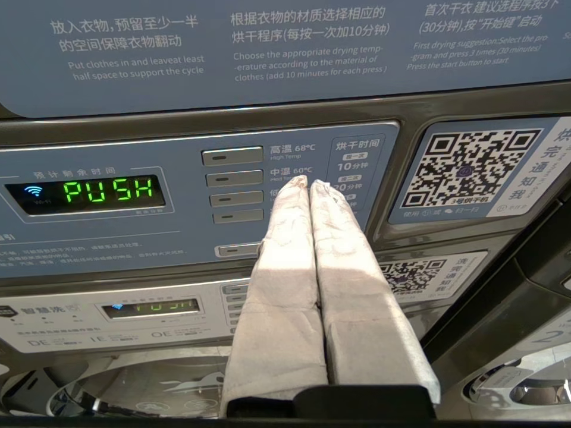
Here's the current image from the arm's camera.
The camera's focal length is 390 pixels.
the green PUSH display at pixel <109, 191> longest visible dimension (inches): 2.8
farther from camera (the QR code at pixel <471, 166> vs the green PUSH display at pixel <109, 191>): QR code
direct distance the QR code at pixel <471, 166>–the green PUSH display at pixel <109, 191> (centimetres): 19.7
